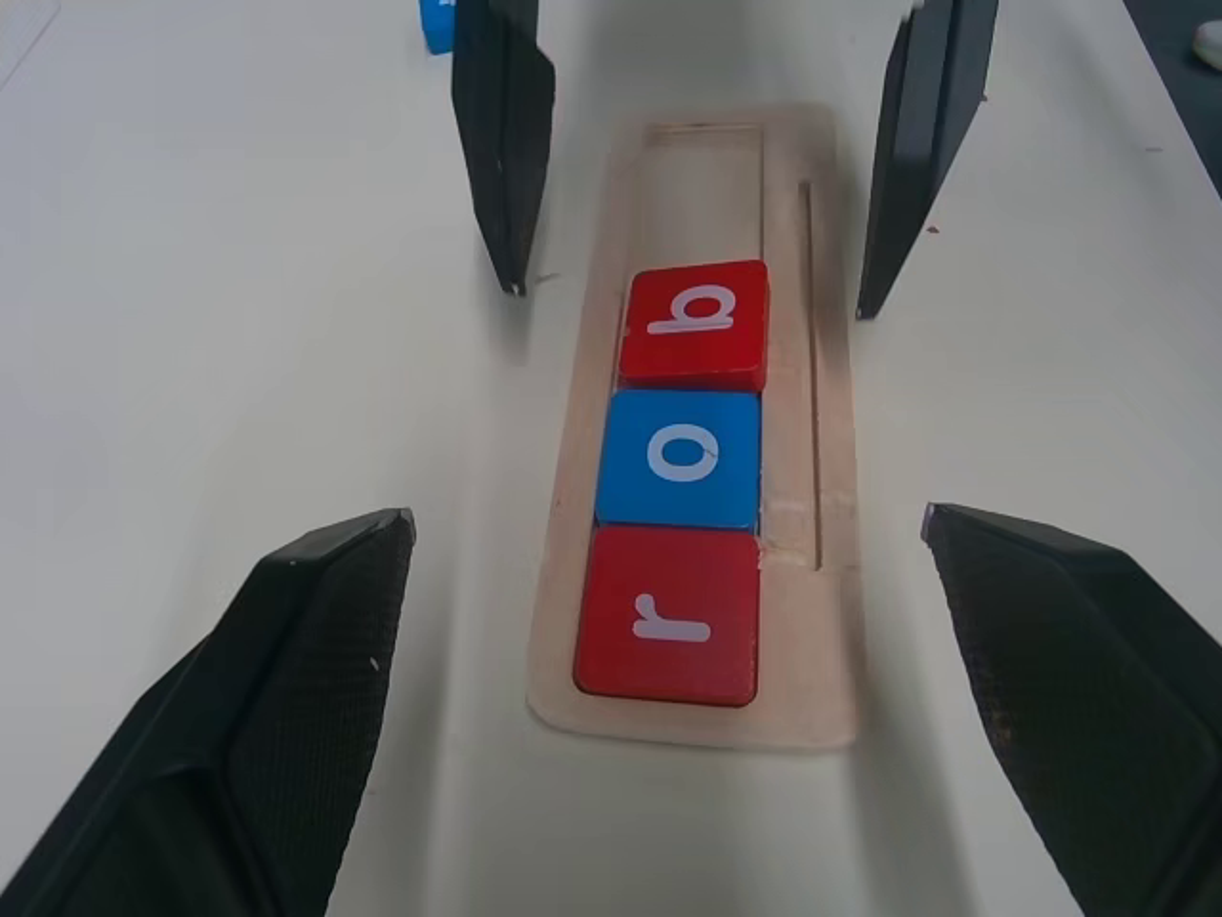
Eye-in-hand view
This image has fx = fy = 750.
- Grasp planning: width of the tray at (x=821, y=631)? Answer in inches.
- around 2 inches
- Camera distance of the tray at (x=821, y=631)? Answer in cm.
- around 12 centimetres
